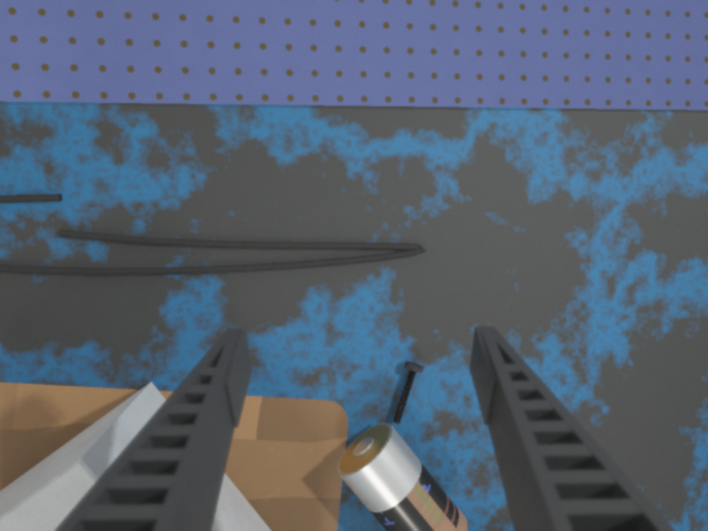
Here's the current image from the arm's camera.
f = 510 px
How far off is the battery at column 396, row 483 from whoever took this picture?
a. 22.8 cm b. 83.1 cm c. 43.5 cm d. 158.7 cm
a. 22.8 cm
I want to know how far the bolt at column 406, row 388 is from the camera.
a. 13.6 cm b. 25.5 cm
b. 25.5 cm
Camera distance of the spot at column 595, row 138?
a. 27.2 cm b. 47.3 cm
a. 27.2 cm
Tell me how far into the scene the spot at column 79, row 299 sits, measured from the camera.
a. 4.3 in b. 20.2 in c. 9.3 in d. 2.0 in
c. 9.3 in
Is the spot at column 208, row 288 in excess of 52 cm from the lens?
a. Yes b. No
b. No
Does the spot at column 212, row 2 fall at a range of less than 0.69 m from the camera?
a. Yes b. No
b. No
